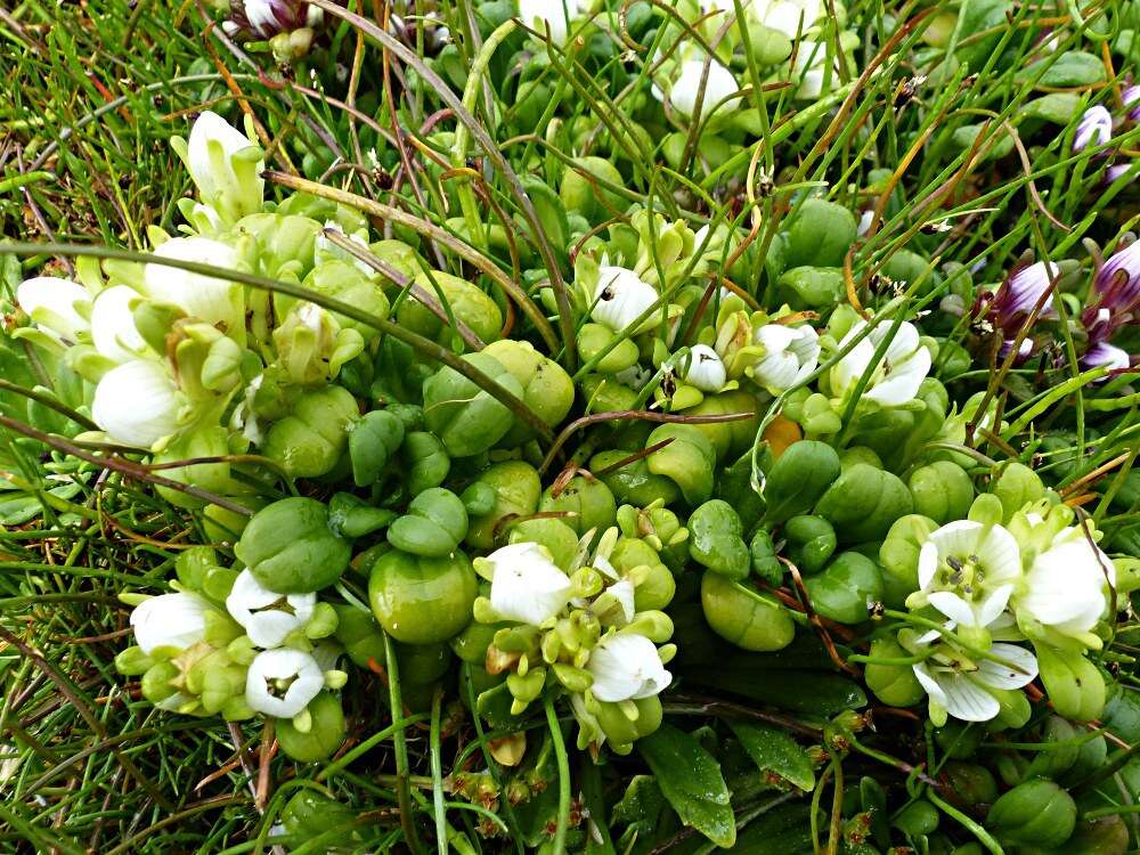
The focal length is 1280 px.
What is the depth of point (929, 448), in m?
0.155
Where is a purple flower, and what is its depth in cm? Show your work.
Location: (1016, 304)
Edges: (988, 334), (1049, 262)
Span in pixels = sqrt((1049 - 988)^2 + (334 - 262)^2) = 94 px
Actual span ≈ 1.3 cm
Depth = focal length * actual span / span in pixels = 1280 * 1.3 / 94 = 17.7 cm
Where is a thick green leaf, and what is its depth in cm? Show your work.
Location: (786, 689)
Edges: (685, 673), (865, 700)
Span in pixels = sqrt((865 - 685)^2 + (700 - 673)^2) = 182 px
Actual span ≈ 2.1 cm
Depth = focal length * actual span / span in pixels = 1280 * 2.1 / 182 = 14.8 cm
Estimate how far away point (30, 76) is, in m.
0.210
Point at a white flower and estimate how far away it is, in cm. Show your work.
Location: (972, 682)
Edges: (927, 693), (1036, 665)
Span in pixels = sqrt((1036 - 927)^2 + (693 - 665)^2) = 113 px
Actual span ≈ 1.2 cm
Depth = focal length * actual span / span in pixels = 1280 * 1.2 / 113 = 13.6 cm
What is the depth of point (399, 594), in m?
0.133
